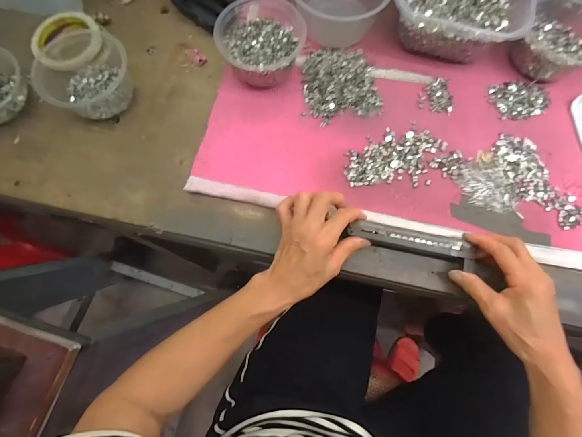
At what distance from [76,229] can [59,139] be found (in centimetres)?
79.8

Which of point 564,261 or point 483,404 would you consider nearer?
point 564,261

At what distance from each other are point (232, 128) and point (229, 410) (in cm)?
41.8

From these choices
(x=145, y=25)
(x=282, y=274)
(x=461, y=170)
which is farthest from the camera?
(x=145, y=25)

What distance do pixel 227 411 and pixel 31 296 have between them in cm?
49.2

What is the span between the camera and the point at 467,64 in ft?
1.486

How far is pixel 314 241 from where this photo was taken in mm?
331

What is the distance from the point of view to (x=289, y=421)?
0.411 meters

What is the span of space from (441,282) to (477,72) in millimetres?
310

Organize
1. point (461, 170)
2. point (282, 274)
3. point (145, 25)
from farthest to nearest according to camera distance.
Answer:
point (145, 25), point (461, 170), point (282, 274)

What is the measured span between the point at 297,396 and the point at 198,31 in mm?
598

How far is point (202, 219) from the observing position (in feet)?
1.303

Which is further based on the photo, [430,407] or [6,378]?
[430,407]

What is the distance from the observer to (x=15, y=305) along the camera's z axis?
23.66 inches

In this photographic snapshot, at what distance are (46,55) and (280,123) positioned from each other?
349mm

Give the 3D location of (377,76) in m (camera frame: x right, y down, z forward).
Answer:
(0.124, -0.204, 0.448)

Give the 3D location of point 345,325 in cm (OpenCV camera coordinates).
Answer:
(9.8, 19.4, 56.5)

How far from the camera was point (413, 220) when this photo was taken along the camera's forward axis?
1.284 feet

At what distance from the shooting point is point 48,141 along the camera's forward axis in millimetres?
416

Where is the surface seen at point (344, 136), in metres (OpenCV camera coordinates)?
(0.073, -0.111, 0.423)

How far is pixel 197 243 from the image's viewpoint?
0.403m

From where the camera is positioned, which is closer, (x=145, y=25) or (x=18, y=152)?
(x=18, y=152)

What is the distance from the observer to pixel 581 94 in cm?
43.0
